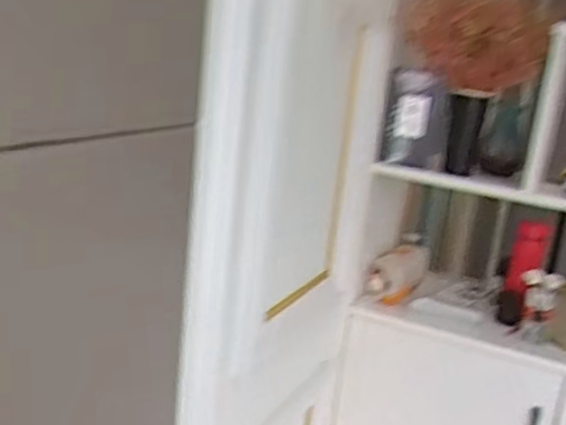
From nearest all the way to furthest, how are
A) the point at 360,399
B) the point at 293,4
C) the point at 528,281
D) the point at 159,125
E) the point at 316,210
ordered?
the point at 159,125 < the point at 293,4 < the point at 316,210 < the point at 528,281 < the point at 360,399

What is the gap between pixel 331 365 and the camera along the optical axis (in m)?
1.438

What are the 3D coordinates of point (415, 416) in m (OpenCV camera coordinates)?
(0.306, 0.472, 1.588)

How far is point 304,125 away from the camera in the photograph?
114.2cm

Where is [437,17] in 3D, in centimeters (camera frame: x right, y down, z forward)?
(29.2, -37.0, 132.2)

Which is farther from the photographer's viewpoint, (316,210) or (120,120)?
(316,210)

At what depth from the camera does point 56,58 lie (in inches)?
33.40

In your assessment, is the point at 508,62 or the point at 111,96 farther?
the point at 508,62

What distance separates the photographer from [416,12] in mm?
1386

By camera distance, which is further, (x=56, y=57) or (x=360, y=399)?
(x=360, y=399)

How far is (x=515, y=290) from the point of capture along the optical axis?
1.482m

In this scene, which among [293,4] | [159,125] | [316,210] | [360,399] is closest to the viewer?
[159,125]

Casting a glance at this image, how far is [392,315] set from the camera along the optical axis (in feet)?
5.006

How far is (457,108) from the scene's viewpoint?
1421mm

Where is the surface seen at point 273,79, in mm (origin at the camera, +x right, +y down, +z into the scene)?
(-13, -173, 908)

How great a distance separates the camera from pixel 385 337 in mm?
1564

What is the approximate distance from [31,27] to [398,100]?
2.576ft

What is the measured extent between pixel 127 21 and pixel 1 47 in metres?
0.155

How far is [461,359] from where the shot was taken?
4.778 ft

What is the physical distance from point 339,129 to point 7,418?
73.8 cm

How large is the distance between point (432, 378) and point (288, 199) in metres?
0.619

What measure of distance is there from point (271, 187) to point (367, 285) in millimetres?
644

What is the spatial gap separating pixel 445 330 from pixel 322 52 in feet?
2.181
